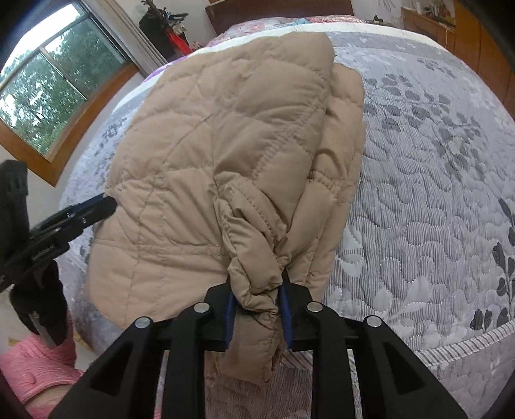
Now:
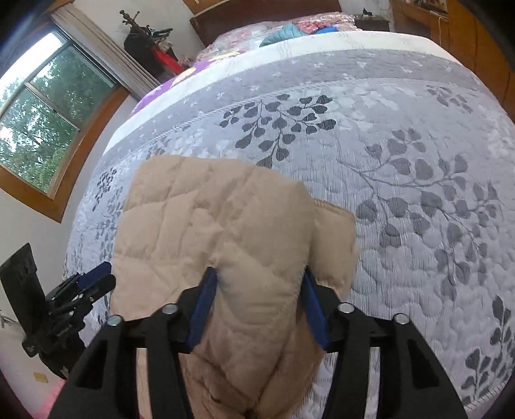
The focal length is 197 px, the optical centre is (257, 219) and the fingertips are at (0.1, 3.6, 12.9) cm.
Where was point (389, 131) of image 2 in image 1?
[383, 74]
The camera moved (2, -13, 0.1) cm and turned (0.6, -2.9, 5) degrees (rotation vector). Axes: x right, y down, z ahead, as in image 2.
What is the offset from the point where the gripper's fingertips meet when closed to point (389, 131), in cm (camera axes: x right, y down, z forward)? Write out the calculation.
Match in image 1: (383, 74)
Lens distortion: too large to triangulate
Estimated depth ≈ 18.5 cm
Right of the camera ≈ 16.3 cm
Down from the camera ≈ -10.8 cm
From the fingertips = (right, down, depth) - fingertips = (16.3, -10.8, 18.5) - (0.1, 3.6, 12.9) = (16.2, -14.4, 5.6) cm
Would closing now pinch that exact spot? no
